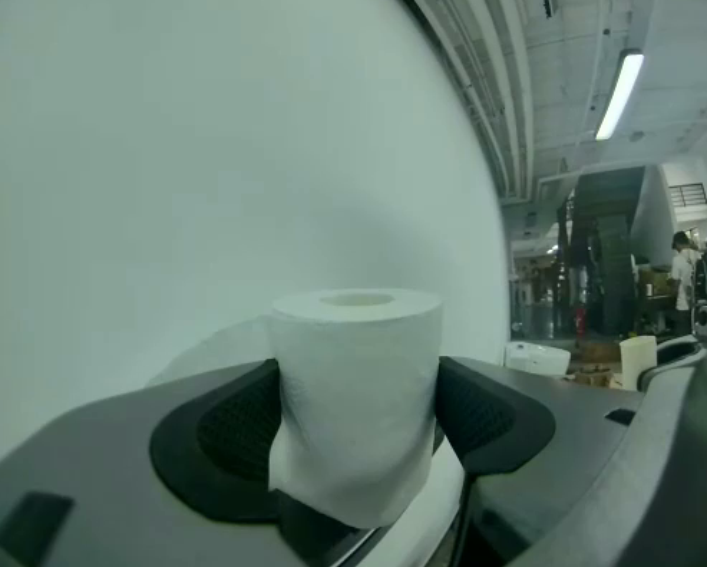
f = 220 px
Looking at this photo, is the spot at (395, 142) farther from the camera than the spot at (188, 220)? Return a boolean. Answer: True
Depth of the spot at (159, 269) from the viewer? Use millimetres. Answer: About 102 millimeters.
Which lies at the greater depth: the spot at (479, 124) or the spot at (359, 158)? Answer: The spot at (479, 124).
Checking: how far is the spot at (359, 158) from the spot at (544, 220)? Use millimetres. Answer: About 4804 millimeters.
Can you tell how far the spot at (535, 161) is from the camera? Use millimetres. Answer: About 2110 millimeters.
